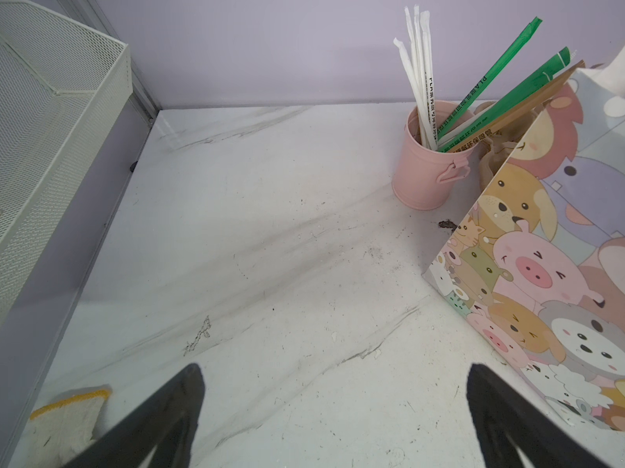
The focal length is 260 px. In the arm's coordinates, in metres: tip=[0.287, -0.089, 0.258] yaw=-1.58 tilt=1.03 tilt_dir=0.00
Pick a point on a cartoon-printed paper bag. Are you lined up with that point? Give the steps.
Cartoon-printed paper bag: pixel (575, 267)
Going straight down, the gripper lands at: (339, 401)
Offset right in the picture ~ 0.155 m
Offset up in the picture ~ 0.064 m
Picture right, in the arm's axes = (cos(yaw), sin(yaw)) = (cos(-1.58), sin(-1.58)) = (-0.009, -1.000)
Picture up, in the arm's axes = (-sin(yaw), cos(yaw)) = (1.000, -0.009)
Move = offset right * picture right + offset up * picture up = 0.155 * (-0.009, -1.000) + 0.064 * (1.000, -0.009) = (0.063, -0.156) m
New position = tip + move = (0.287, -0.089) + (0.063, -0.156) = (0.350, -0.245) m
Distance to move = sqrt(0.063**2 + (-0.156)**2) = 0.168 m
Lined up (within 0.02 m)? 0.168 >= 0.02, so no
